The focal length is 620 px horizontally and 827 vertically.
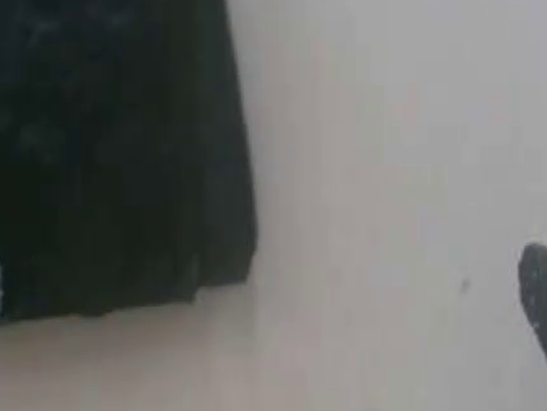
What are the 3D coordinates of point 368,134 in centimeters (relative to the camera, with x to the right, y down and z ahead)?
(6.3, -3.6, 43.4)

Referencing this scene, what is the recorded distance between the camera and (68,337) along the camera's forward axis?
1.588ft

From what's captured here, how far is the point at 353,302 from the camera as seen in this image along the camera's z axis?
1.543 feet

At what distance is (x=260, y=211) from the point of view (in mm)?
448

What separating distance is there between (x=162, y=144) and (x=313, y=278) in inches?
5.58

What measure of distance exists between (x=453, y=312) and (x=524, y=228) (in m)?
0.066

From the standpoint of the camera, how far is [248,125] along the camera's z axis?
0.430 m

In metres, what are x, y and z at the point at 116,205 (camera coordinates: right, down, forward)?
(-0.104, 0.000, 0.398)

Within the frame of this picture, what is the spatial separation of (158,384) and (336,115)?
0.216 metres

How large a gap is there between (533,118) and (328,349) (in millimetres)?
187

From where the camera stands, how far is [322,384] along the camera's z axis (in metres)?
0.490

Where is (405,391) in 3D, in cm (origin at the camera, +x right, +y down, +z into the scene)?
(10.2, 11.0, 49.3)

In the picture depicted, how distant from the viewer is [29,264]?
407mm

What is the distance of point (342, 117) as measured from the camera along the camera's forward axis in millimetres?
431

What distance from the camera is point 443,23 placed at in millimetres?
416

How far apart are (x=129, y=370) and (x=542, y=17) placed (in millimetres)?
353

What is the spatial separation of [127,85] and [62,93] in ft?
0.133

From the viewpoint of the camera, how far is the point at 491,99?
16.96 inches
